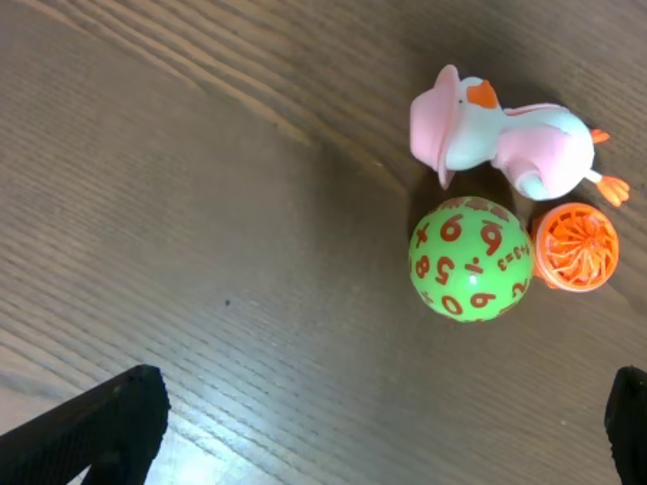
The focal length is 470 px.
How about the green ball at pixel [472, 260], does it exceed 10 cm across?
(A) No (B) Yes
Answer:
A
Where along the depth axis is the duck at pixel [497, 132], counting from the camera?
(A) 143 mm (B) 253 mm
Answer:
B
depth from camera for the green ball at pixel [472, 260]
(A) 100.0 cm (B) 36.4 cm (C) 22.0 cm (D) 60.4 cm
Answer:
C
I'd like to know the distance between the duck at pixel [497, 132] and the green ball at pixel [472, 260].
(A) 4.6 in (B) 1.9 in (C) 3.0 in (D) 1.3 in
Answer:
C
